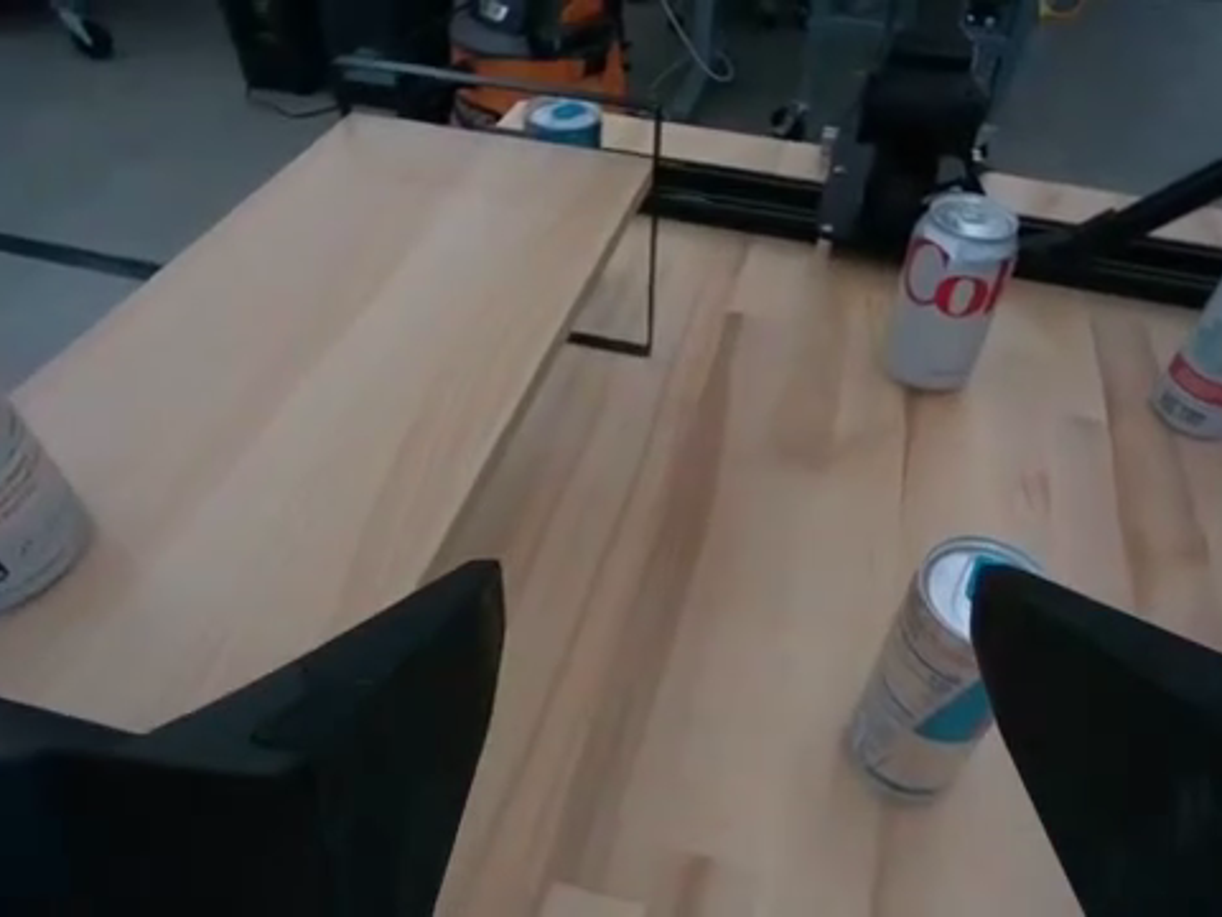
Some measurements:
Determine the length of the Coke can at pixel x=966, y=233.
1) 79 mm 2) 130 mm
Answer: 2
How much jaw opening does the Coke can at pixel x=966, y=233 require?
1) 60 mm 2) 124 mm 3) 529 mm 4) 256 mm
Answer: 1
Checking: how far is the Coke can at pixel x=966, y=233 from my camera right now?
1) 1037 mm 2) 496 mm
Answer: 2
